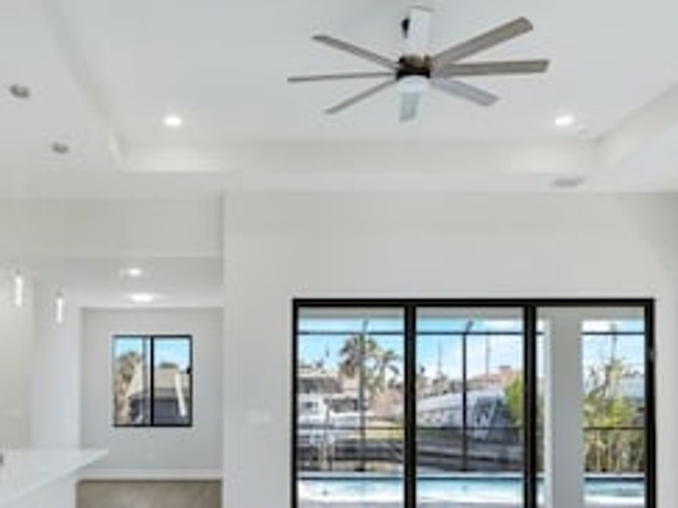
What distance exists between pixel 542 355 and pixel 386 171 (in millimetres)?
2428

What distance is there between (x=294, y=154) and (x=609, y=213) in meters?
3.07

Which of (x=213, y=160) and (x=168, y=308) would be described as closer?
(x=213, y=160)

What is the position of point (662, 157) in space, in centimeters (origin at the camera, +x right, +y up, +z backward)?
(242, 66, -673)

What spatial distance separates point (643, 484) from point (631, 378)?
1001 millimetres

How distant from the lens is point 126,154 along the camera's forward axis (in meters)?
6.60

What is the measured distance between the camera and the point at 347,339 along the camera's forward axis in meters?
7.62

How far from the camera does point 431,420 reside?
7.52 m

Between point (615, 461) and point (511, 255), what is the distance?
2.19m

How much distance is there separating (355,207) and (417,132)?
109 centimetres

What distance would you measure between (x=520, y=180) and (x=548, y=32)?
230 cm

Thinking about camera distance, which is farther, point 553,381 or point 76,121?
point 553,381

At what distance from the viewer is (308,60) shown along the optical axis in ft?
16.7

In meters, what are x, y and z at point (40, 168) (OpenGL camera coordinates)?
(-2.44, 0.67, -6.30)

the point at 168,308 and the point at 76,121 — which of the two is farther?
the point at 168,308

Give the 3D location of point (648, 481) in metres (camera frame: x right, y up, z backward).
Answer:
(2.85, -2.18, -7.63)

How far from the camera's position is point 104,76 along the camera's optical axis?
5.21m

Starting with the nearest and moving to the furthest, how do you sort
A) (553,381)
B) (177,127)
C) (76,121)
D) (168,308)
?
1. (76,121)
2. (177,127)
3. (553,381)
4. (168,308)

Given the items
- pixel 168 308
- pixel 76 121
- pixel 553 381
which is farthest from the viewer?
pixel 168 308

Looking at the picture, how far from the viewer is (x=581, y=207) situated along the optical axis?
7855 millimetres

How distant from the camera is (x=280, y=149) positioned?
6792 mm

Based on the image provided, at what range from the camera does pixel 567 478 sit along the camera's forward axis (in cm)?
777

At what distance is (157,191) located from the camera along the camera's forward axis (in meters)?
7.18
